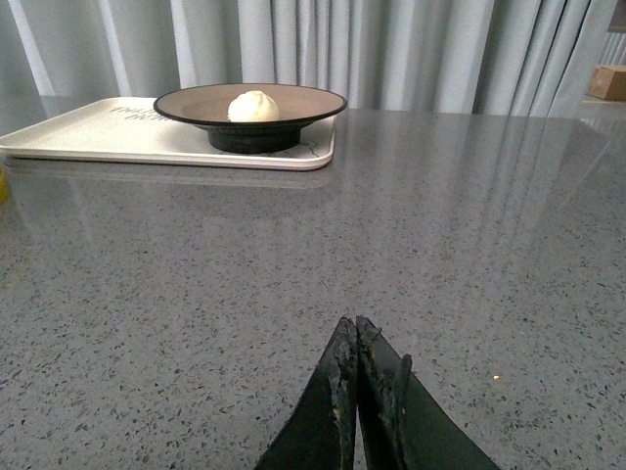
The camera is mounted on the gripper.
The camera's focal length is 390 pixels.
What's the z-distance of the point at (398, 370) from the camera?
77 millimetres
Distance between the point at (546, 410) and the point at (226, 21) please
699 millimetres
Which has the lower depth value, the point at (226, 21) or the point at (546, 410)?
the point at (546, 410)
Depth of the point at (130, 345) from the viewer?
192 millimetres
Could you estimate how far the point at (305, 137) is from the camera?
500 millimetres
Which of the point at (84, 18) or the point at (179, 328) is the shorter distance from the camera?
the point at (179, 328)
